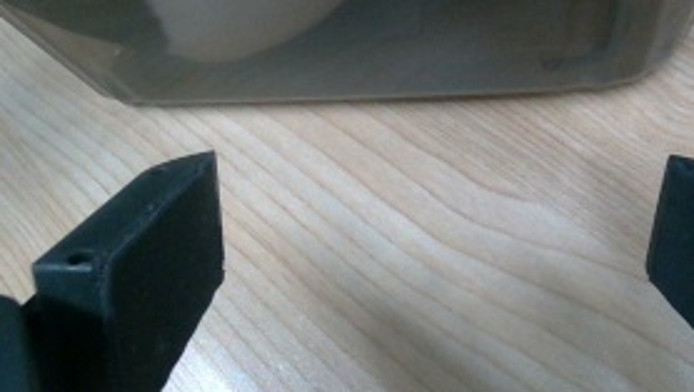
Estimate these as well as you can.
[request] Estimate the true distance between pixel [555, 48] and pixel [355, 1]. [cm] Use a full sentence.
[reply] The vector from pixel [555, 48] to pixel [355, 1] has a length of 4.9 centimeters.
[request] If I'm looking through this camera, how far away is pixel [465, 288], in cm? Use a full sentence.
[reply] The distance from the camera to pixel [465, 288] is 12.9 centimeters.
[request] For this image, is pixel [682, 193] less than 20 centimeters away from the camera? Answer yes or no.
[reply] yes
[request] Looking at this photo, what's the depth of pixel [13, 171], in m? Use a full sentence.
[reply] The range from the camera to pixel [13, 171] is 0.200 meters.
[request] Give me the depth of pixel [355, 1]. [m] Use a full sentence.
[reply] Seen from the camera, pixel [355, 1] lies at a depth of 0.121 meters.
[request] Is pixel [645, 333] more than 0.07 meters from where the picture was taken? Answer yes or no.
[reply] yes
